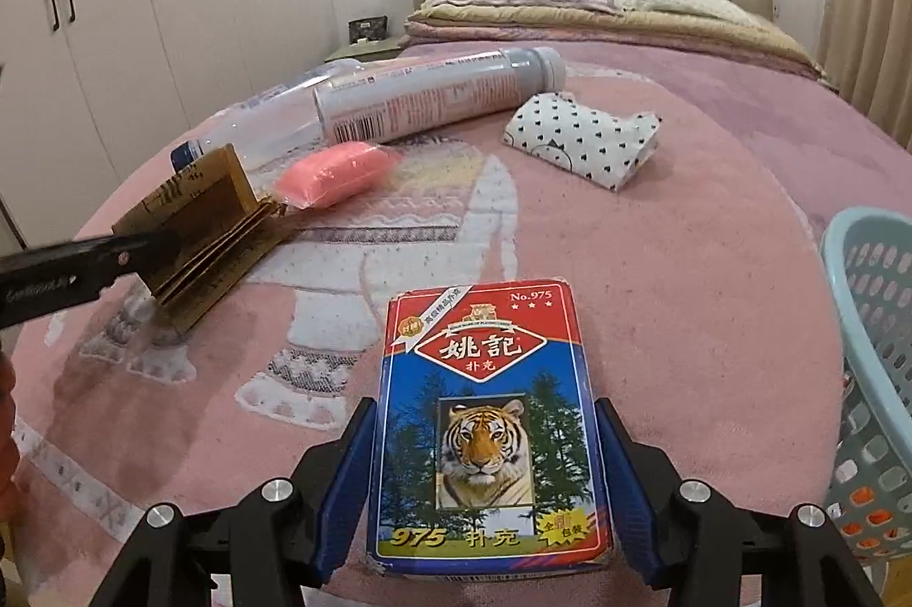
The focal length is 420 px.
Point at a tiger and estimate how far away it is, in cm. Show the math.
Position in the image: (483, 444)
Endpoints: (440, 457), (529, 451)
Apparent span = sqrt((529 - 440)^2 + (457 - 451)^2) = 89 px
Physical span: about 2.2 cm
Distance from the camera = focal length * physical span / apparent span = 420 * 2.2 / 89 = 10.4 cm
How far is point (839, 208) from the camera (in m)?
0.511
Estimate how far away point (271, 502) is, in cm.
6.9
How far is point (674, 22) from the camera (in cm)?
118.8
